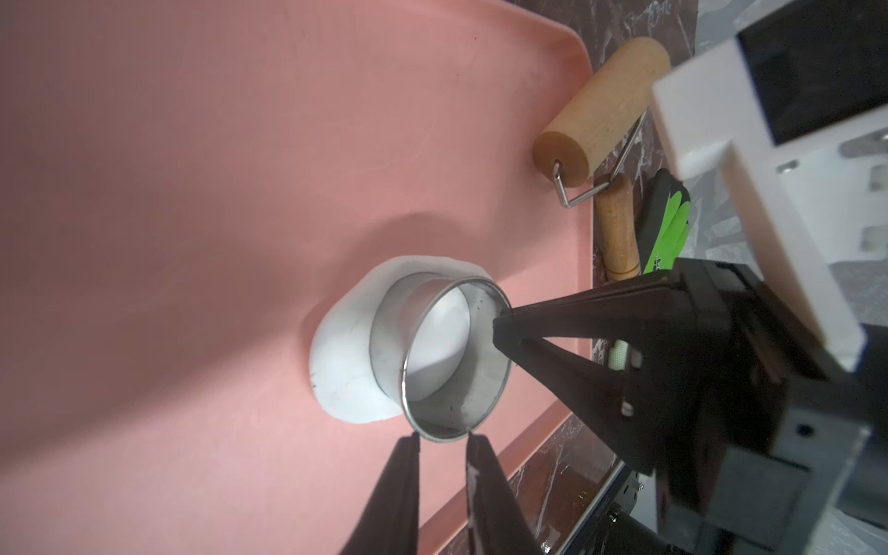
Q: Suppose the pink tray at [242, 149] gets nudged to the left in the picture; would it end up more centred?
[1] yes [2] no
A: 2
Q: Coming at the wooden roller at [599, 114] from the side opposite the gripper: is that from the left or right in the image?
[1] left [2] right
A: 2
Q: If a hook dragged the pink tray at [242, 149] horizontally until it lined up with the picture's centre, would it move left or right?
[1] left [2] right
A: 2
